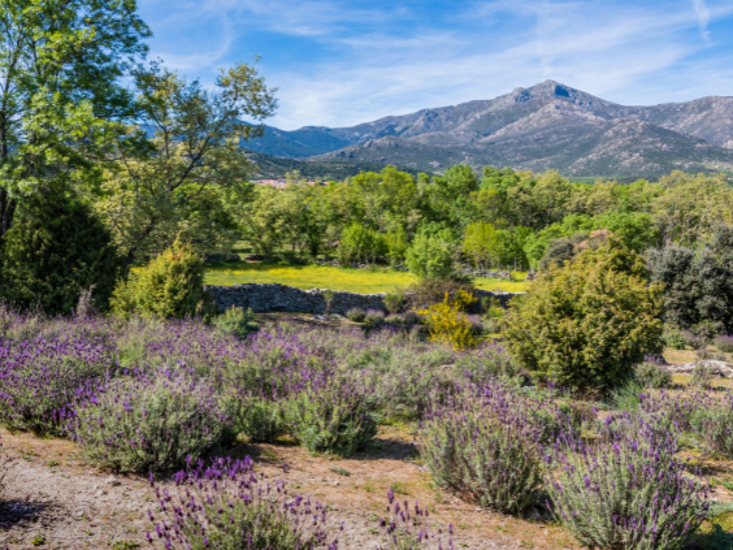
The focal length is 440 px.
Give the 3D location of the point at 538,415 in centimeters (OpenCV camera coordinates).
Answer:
(193, 158, 499)

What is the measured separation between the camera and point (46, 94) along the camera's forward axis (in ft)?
36.5

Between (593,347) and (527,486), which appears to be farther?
(593,347)

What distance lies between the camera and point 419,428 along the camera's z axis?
5.05m

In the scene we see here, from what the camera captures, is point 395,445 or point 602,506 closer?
point 602,506

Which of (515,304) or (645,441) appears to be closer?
(645,441)

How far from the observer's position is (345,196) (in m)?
55.7

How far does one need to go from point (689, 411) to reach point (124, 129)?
14199 millimetres

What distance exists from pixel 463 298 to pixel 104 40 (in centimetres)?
1623

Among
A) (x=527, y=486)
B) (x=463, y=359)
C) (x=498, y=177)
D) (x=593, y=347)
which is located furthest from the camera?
(x=498, y=177)

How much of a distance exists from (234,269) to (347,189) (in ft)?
82.0

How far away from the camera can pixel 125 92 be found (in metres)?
13.7

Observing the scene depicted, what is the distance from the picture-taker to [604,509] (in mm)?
3038

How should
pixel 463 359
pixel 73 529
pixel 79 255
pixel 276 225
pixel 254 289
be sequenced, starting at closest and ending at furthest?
1. pixel 73 529
2. pixel 463 359
3. pixel 79 255
4. pixel 254 289
5. pixel 276 225

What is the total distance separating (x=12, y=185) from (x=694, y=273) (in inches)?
999

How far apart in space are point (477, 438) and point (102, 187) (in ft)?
50.9

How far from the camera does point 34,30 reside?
1119 centimetres

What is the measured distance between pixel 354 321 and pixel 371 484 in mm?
19209

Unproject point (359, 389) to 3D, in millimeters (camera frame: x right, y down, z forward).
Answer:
(-84, 1275, 4868)

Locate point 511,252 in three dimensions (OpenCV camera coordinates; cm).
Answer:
(1731, -265, 5319)

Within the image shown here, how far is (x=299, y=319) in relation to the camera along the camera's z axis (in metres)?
20.5

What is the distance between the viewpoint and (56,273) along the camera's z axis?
35.2 ft

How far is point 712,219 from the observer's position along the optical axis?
178 feet
